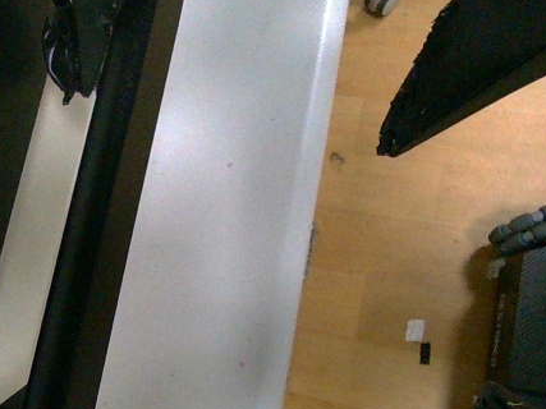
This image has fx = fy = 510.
Input: The long black round bar handle located at (x=62, y=339) sits on which side of the fingers, left or right? Format: JSON
Output: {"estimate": "left"}
Input: For alignment with the long black round bar handle located at (x=62, y=339), how much vertical motion in the tool frame does the gripper need? Report lengths in centimetres. Format: JSON Positive means up.
Output: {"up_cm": 2.1}
Input: I need to line up with the wide white-fronted drawer located at (x=202, y=288). How far sideways? Report lengths in centimetres. Format: JSON Use signs: + is right.
Output: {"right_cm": -1.5}
